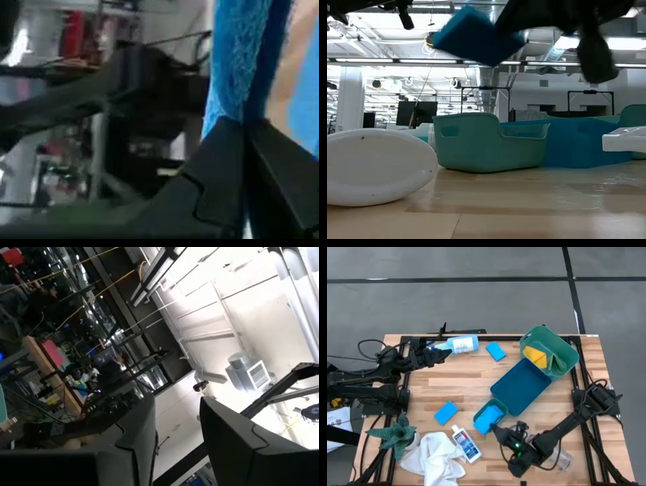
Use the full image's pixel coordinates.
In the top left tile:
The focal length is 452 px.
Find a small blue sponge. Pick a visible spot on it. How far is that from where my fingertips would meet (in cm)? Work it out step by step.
Where the fingertips would meet: pixel (245, 135), depth ≈ 10.9 cm
Small blue sponge: pixel (251, 1), depth ≈ 9.4 cm
Ahead = object depth − fingertip depth = 9.4 − 10.9 = -1.5 cm
Right of the fingertips ≈ 0.0 cm
Down from the fingertips ≈ -3.0 cm
Distance = √(ahead² + right² + down²) = √((-1.5)² + 0.0² + (-3.0)²) = 3.4 cm
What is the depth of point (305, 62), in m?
0.386
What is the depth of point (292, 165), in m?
0.077
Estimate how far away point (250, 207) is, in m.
0.090
